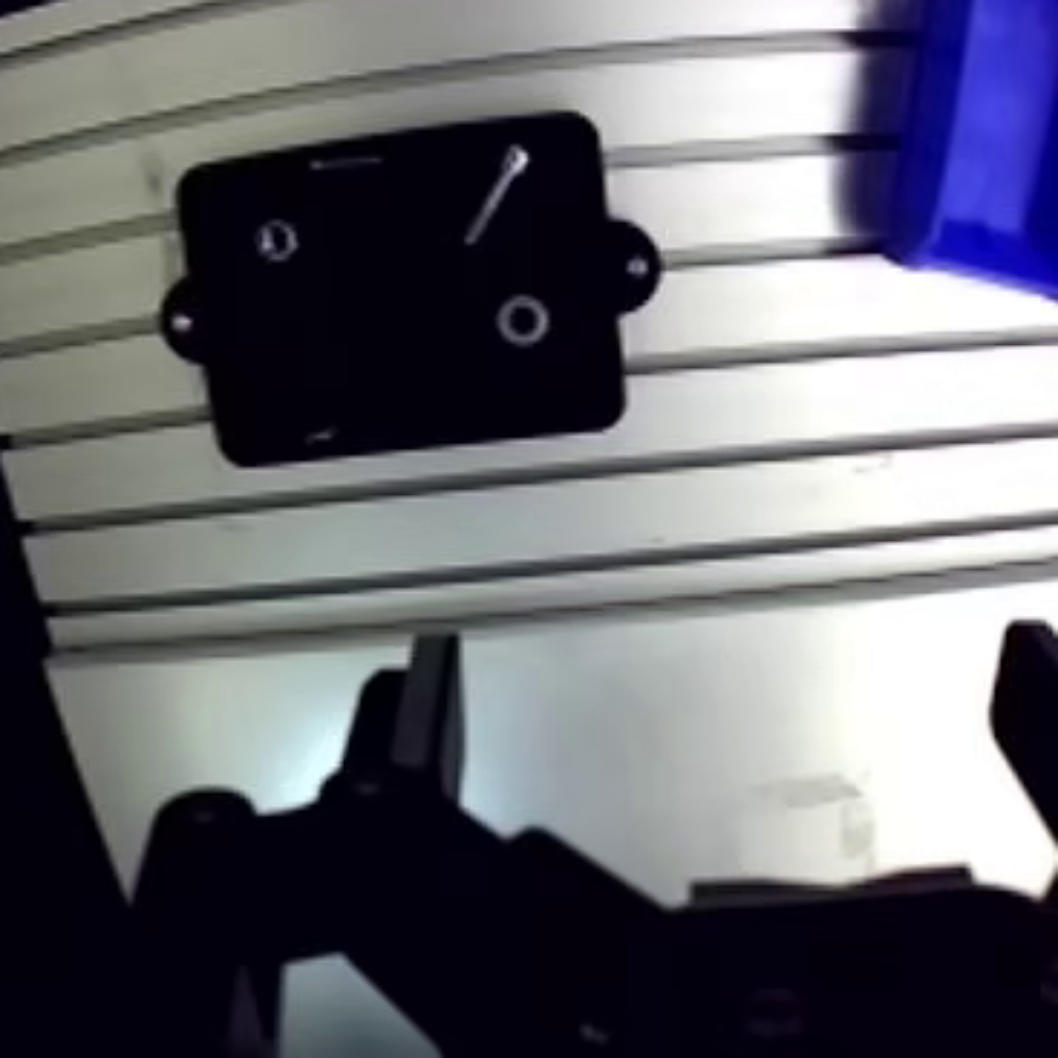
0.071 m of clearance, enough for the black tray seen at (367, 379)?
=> No.
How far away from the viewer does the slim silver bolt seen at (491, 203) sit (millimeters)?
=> 490 mm.
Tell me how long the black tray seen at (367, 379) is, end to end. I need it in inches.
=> 9.5 in.
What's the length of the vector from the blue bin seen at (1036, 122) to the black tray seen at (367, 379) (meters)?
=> 0.352 m.
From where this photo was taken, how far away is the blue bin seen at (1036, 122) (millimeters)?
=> 476 mm.
